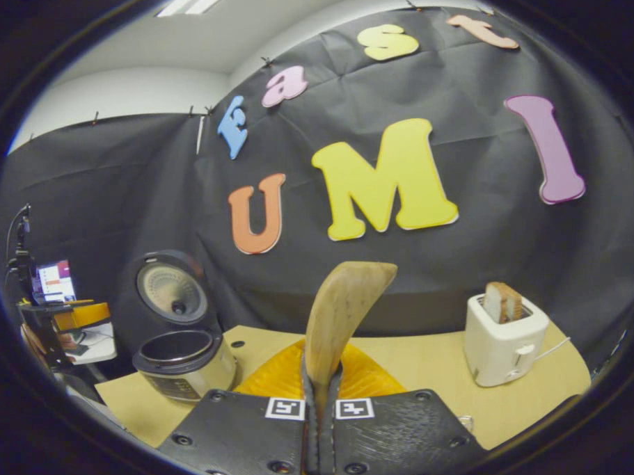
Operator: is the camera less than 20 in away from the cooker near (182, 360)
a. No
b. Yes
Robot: b
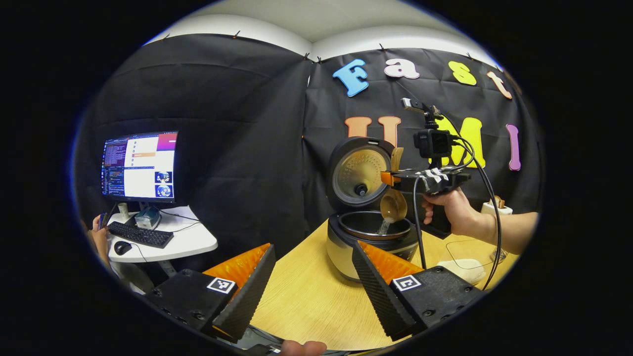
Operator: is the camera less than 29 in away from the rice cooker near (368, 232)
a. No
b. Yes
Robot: b
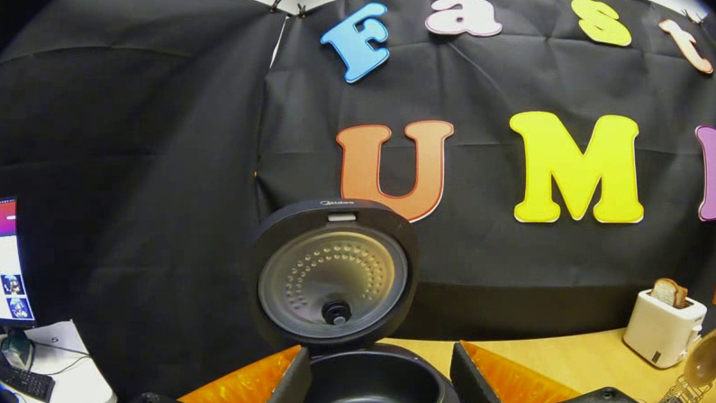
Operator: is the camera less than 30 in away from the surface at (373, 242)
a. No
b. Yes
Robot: b
